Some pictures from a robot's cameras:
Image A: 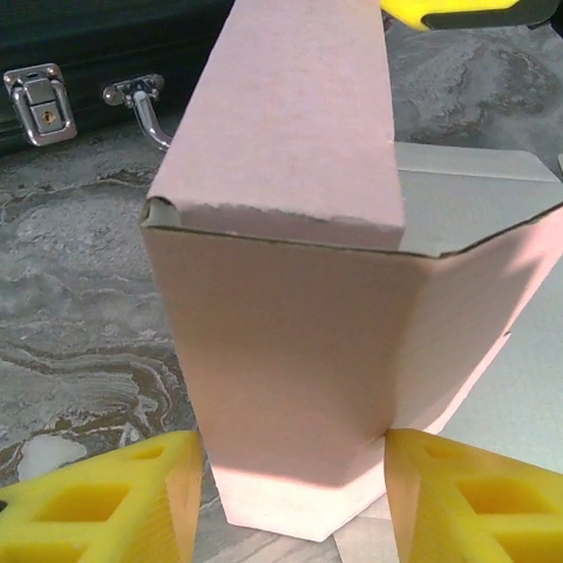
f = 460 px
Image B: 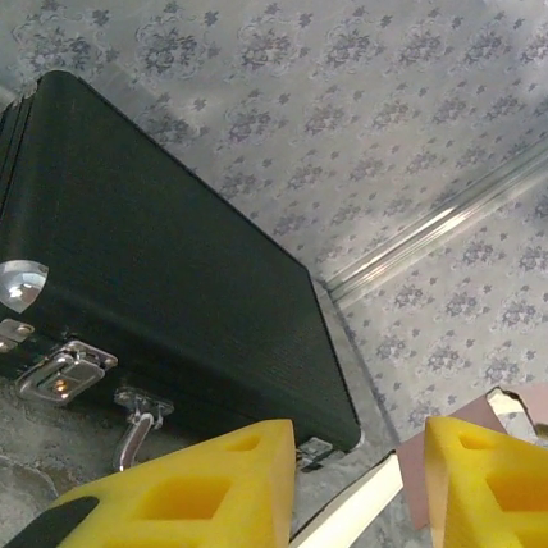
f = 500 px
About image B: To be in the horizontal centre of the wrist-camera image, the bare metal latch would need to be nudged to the right.
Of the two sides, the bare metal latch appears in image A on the left.
